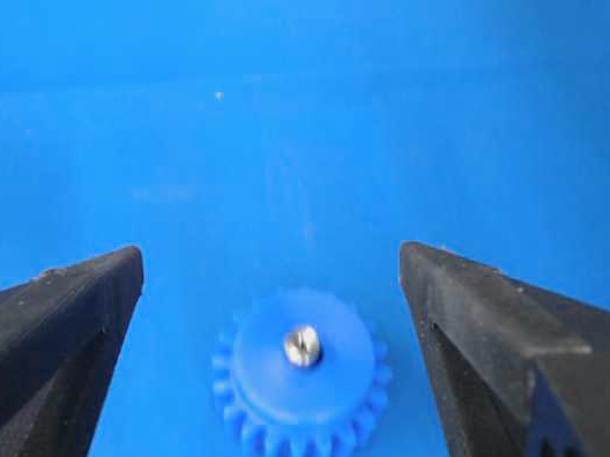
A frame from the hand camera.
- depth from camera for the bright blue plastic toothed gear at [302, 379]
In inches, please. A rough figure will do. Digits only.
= 10
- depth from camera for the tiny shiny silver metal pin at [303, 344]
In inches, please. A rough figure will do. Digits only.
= 10
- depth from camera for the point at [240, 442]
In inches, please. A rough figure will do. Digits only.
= 11
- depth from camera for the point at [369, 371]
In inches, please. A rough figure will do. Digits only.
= 10
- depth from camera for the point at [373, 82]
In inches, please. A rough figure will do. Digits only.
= 15
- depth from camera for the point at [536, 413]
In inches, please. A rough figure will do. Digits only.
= 4
